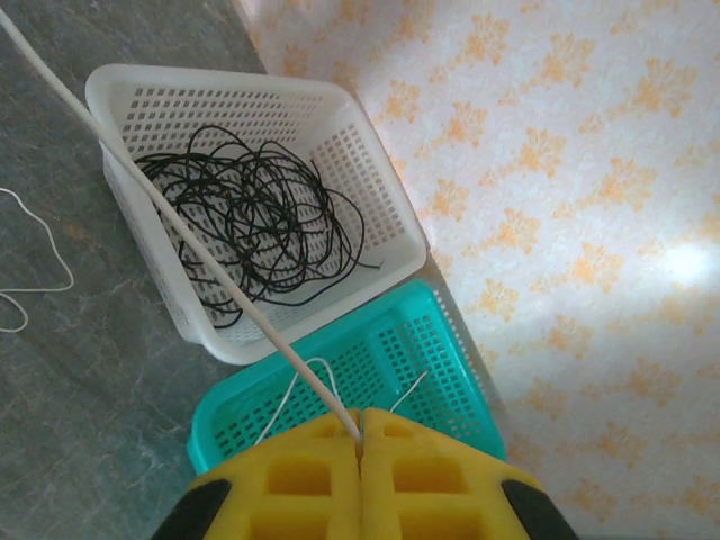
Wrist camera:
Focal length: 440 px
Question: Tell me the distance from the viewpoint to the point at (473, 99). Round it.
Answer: 52 cm

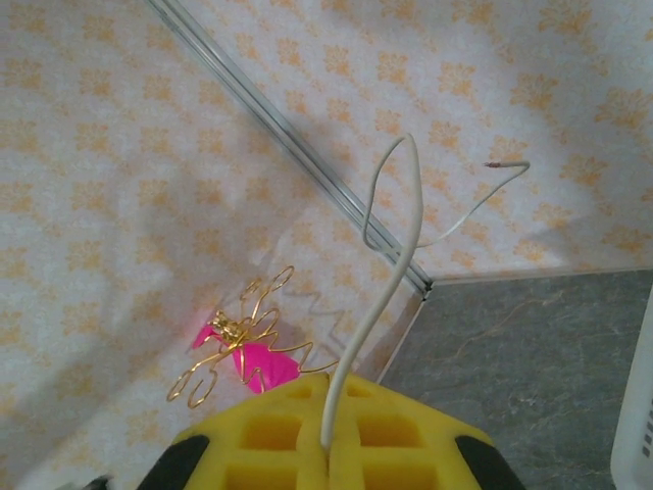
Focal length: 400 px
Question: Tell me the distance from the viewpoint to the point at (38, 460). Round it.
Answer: 55 cm

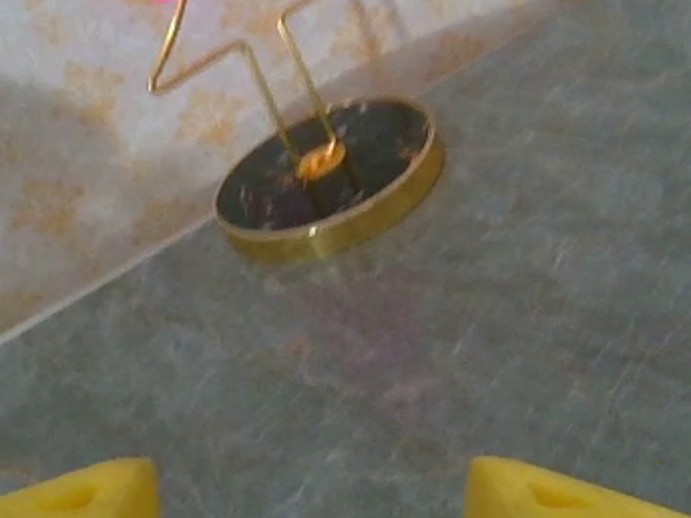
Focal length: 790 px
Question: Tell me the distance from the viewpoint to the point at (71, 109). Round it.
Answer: 56 cm

